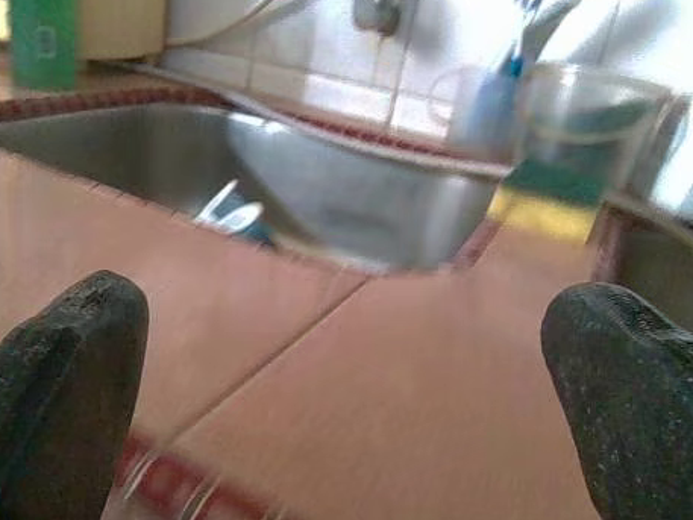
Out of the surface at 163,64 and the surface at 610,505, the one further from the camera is the surface at 163,64.
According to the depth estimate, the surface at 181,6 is 76.2 centimetres from the camera.
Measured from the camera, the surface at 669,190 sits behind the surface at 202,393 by 32.5 centimetres.
